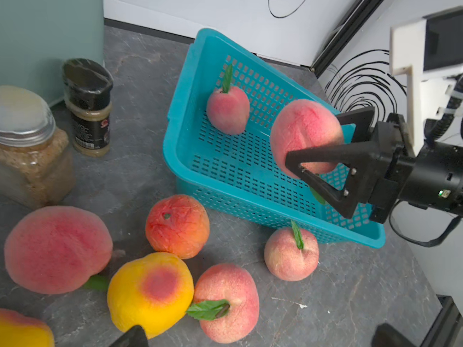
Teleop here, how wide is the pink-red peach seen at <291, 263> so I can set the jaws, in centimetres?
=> 7.7
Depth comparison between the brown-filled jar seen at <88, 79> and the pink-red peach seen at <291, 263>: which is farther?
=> pink-red peach
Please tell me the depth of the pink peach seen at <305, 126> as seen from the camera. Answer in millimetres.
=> 216
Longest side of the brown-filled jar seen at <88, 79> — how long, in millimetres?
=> 108
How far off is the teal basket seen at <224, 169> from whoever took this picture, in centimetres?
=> 40.0
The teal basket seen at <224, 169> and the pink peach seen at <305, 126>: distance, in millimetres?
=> 210
